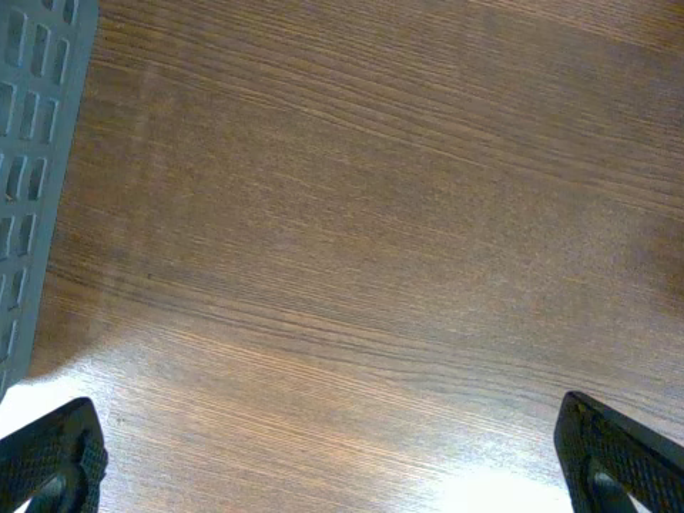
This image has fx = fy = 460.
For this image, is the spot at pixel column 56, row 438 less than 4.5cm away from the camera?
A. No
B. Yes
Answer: A.
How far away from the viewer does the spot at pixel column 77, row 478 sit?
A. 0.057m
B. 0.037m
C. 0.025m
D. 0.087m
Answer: D.
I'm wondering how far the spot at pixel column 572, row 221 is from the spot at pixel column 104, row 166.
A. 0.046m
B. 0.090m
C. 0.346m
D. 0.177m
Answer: C.
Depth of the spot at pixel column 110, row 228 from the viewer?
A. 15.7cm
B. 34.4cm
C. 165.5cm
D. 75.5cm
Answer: B.
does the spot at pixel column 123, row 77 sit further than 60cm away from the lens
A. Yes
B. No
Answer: B.
